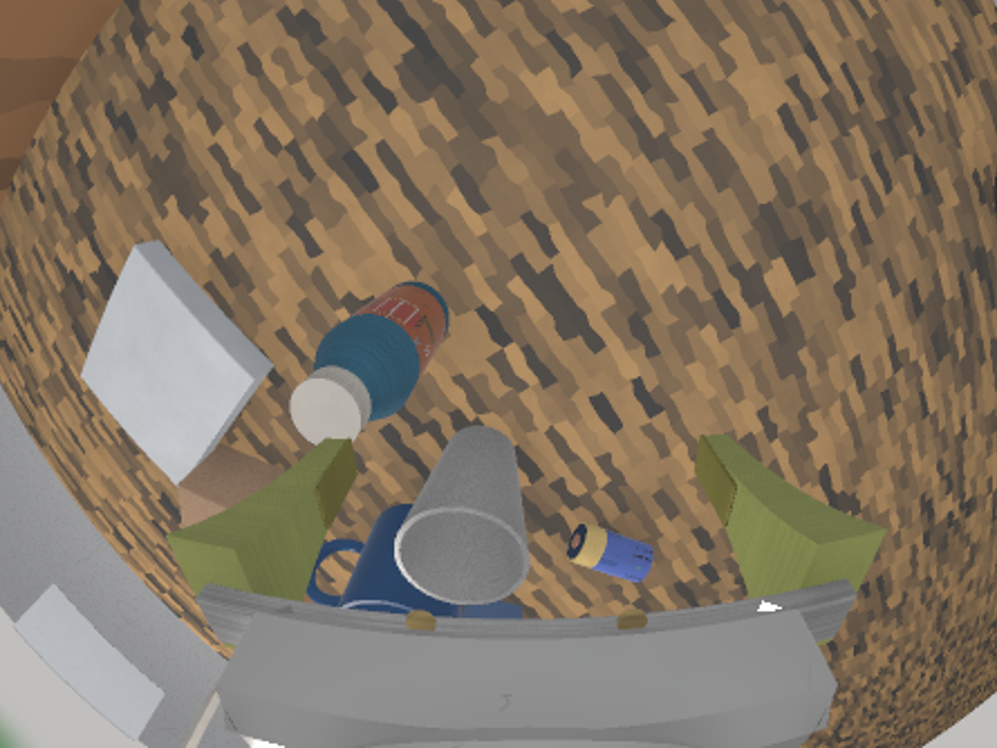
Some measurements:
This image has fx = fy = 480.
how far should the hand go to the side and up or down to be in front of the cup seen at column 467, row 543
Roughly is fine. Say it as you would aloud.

Four centimetres to the left; fourteen centimetres down

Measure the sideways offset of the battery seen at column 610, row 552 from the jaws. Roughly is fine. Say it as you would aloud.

Seven centimetres to the right

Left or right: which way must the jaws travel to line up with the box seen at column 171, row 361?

Left

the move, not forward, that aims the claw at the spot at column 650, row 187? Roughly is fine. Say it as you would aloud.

Eight centimetres to the right; eight centimetres up

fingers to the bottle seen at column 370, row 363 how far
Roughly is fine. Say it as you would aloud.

Nine centimetres

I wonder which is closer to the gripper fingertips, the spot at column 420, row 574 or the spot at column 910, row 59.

The spot at column 420, row 574

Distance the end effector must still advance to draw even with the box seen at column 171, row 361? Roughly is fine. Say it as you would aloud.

Sixteen centimetres

